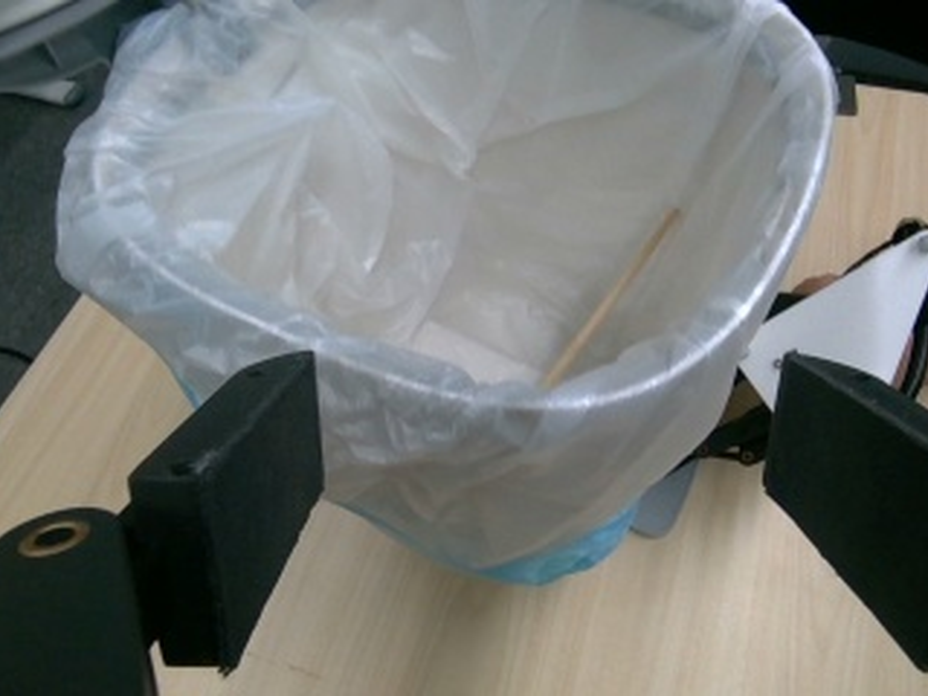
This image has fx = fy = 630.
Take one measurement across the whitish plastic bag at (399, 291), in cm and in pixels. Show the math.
Actual span: about 17.8 cm
Endpoints: (85, 291), (772, 291)
Apparent span = 772 - 85 = 687 px
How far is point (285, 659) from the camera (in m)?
0.34
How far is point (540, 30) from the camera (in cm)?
24.9
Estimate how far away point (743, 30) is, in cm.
20.4
